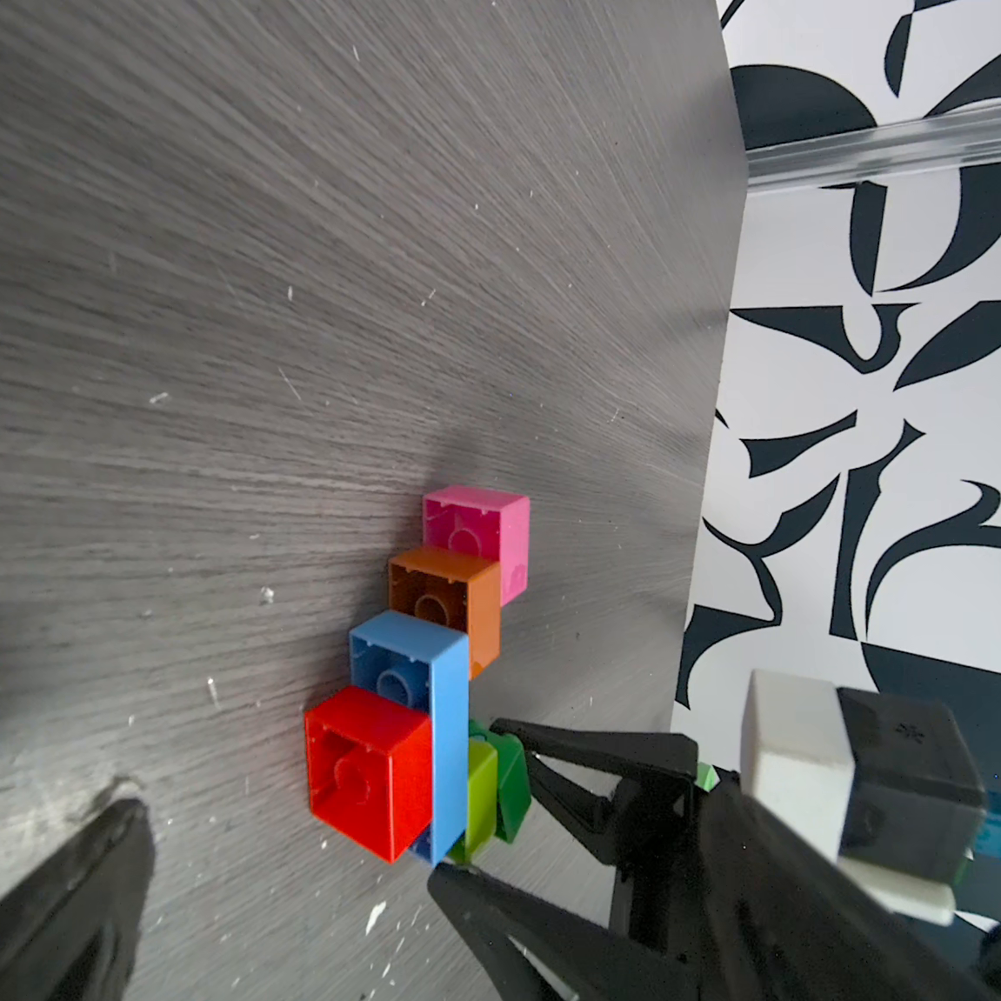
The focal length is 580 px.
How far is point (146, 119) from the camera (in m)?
0.111
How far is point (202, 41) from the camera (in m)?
0.118
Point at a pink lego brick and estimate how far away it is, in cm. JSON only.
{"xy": [472, 519], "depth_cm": 18.4}
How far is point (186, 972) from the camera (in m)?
0.142
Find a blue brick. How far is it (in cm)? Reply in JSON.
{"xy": [409, 657], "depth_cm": 16.2}
